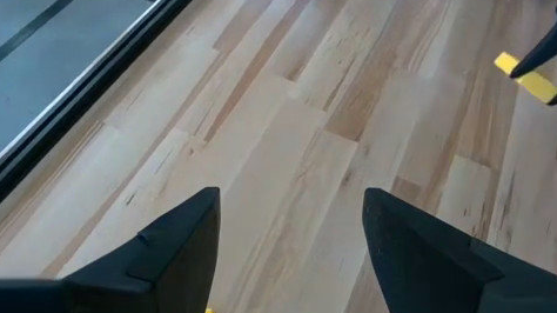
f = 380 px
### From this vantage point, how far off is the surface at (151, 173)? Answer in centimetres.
around 36.5 centimetres

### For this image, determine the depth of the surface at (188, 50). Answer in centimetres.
around 44.8 centimetres

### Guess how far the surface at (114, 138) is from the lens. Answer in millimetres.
around 384 millimetres

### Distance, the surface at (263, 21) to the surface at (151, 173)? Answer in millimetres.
around 241 millimetres

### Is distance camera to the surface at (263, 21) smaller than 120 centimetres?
yes

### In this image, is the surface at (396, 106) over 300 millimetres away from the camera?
yes

